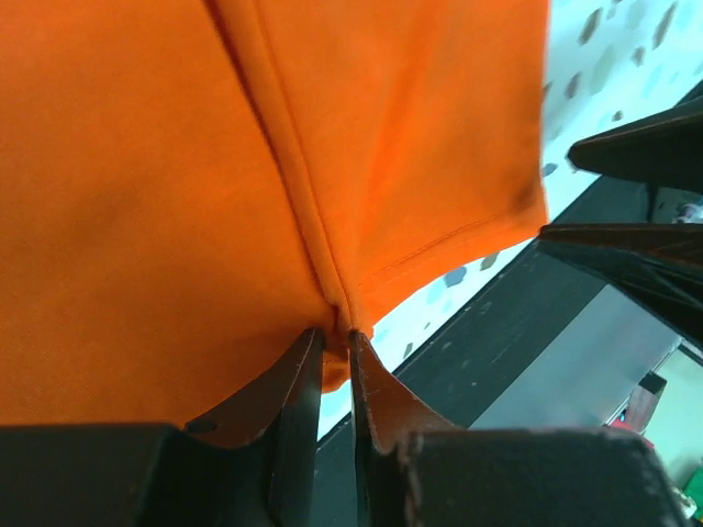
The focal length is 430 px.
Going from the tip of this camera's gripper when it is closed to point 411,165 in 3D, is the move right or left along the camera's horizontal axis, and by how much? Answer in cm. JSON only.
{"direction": "right", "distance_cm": 2.6}

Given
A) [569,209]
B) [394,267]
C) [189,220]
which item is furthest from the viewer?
[569,209]

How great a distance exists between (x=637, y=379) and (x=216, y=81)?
68.9 cm

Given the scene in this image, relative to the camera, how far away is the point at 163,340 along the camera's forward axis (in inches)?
4.56

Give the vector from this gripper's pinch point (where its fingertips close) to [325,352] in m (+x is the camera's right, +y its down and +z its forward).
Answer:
(-0.004, 0.007, 0.006)

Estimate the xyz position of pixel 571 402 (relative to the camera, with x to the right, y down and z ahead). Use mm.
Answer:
(214, 136, 427)

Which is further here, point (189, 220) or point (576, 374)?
point (576, 374)

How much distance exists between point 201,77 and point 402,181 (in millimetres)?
71

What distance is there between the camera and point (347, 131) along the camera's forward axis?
4.56 inches

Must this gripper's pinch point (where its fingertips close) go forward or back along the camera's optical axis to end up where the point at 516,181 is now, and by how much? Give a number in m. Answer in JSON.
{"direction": "forward", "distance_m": 0.030}

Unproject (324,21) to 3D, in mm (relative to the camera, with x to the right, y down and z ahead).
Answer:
(-8, -57, 99)

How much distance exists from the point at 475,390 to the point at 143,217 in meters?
0.23

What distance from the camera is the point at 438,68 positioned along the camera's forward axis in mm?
130

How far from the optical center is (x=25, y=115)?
7.7 centimetres

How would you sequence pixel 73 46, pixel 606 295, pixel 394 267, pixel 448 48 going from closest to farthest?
pixel 73 46
pixel 448 48
pixel 394 267
pixel 606 295

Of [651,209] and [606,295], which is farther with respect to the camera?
[606,295]

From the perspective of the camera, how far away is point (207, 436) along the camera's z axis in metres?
0.06

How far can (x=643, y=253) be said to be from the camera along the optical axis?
0.12 meters

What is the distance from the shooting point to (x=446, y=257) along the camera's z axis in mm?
173

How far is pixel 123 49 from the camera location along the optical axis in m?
0.08

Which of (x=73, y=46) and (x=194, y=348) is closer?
(x=73, y=46)

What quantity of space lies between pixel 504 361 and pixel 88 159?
25.2 cm

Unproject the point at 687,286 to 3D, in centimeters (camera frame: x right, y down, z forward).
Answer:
(10.2, 0.6, 13.2)

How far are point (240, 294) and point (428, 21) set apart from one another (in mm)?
94

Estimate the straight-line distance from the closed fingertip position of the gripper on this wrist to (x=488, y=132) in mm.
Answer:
93

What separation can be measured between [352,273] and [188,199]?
5.8 centimetres

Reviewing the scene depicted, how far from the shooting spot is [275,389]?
9.1 centimetres
